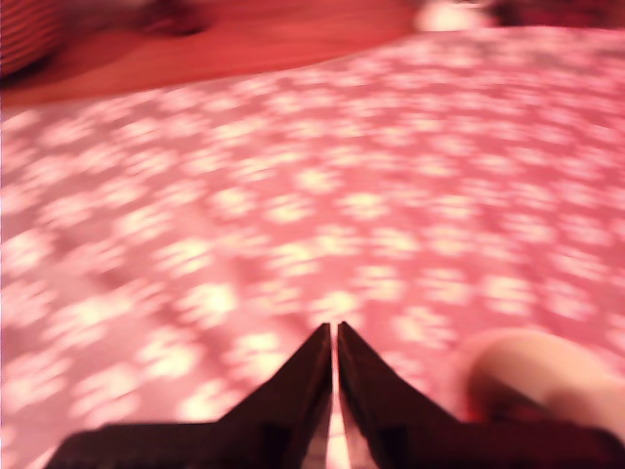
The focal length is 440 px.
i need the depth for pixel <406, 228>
0.337m

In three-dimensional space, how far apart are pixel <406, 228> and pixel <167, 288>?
0.178m

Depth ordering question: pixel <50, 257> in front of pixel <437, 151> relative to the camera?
yes

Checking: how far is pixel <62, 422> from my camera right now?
0.224m

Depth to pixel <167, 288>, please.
0.279m

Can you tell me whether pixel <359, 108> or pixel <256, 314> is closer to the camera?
pixel <256, 314>

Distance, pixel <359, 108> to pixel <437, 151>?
0.088m

